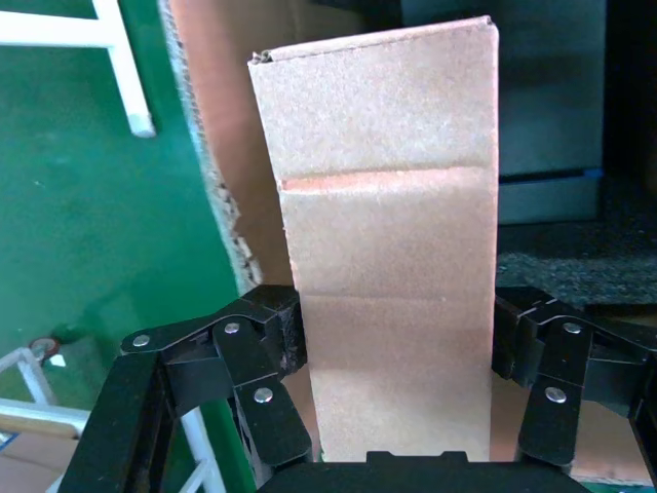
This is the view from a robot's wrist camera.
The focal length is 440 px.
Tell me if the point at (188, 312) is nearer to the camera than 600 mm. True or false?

False.

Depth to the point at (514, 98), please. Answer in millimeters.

Approximately 447 mm.

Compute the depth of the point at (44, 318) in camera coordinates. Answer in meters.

Approximately 1.704 m.

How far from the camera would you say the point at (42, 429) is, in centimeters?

Approximately 122.6 cm.

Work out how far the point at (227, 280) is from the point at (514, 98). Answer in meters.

Approximately 1.114 m.

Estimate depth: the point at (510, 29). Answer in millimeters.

Approximately 427 mm.

